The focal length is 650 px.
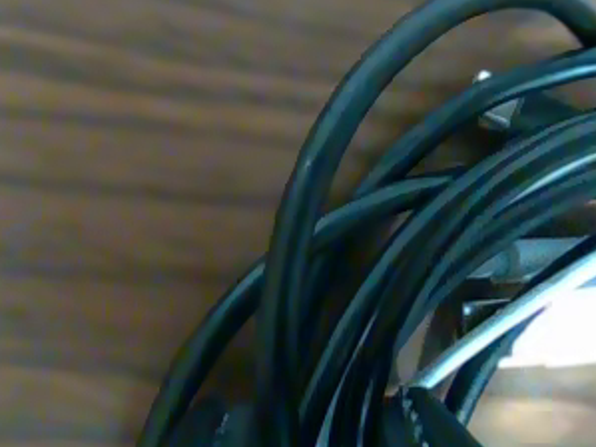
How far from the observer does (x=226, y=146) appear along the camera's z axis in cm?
9.2

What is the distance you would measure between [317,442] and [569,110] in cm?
6.1

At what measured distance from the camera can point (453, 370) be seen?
0.313 feet

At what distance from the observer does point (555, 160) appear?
3.40 inches

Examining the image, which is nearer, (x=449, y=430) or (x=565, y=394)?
(x=449, y=430)

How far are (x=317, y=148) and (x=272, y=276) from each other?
19 mm

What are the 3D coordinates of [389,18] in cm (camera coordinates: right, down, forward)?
(1.4, -3.1, 9.6)

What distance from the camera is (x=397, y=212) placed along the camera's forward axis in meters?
0.091

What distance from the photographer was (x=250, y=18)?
0.294 ft

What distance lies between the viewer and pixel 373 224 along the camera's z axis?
91mm

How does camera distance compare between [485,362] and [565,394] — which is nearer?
[485,362]

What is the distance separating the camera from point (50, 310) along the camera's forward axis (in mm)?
89

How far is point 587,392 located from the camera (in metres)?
0.120

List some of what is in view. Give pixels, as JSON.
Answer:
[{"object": "white cord", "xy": [587, 326]}]

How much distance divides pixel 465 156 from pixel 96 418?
0.067 meters

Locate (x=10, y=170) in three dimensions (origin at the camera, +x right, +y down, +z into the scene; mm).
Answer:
(-37, -7, 84)
